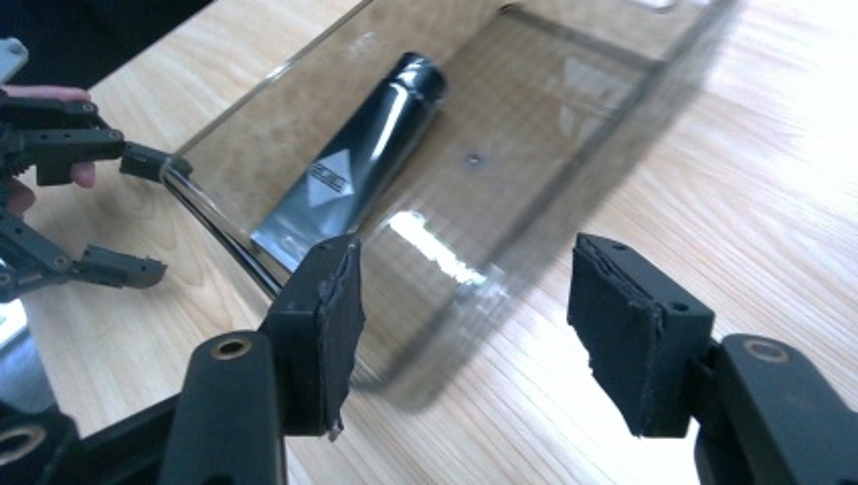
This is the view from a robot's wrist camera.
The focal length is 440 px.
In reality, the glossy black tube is 0.042 metres wide.
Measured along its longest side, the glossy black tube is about 0.146 metres.
